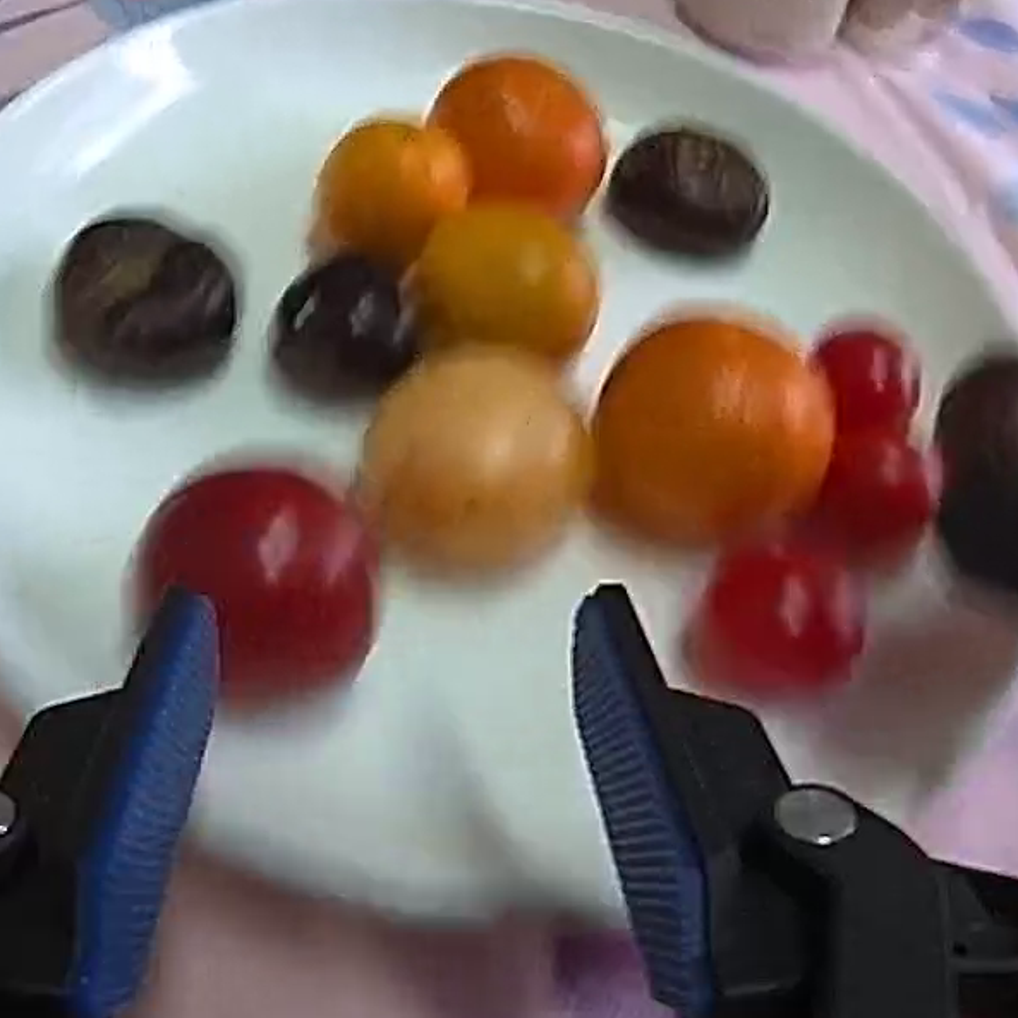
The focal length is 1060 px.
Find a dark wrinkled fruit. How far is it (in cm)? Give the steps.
Pixel: (145, 299)
Opposite edges: (55, 273), (234, 333)
Span in the image = sqrt((234 - 55)**2 + (333 - 273)**2) = 189 px
True span ~ 4.0 cm
Distance from the camera = focal length * true span / span in the image = 1060 * 4.0 / 189 = 22.4 cm
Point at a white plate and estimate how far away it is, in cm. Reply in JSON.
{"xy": [430, 787], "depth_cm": 16.5}
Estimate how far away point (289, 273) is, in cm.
24.8
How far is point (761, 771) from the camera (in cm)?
8.2
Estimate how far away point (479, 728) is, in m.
0.18
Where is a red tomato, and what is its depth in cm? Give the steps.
Pixel: (268, 546)
Opposite edges: (138, 585), (375, 585)
Span in the image = 375 - 138 = 237 px
True span ~ 3.6 cm
Distance from the camera = focal length * true span / span in the image = 1060 * 3.6 / 237 = 16.1 cm
